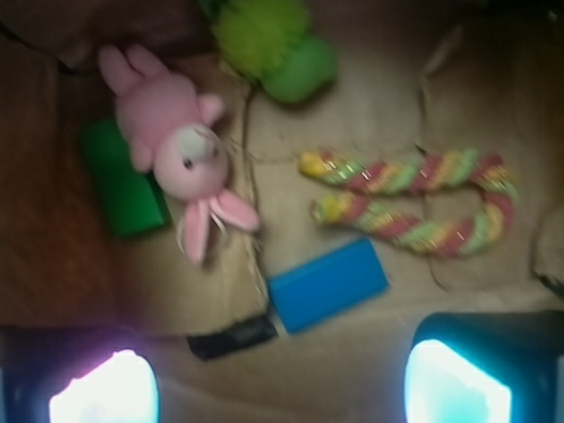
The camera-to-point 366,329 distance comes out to 192 millimeters.
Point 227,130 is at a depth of 187 millimeters.
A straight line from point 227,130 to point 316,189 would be 57 millimeters long.
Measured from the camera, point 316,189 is 192 millimeters away.
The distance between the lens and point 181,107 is 167 millimeters.
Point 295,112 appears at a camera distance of 190 millimeters.
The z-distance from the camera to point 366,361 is 191 millimeters.
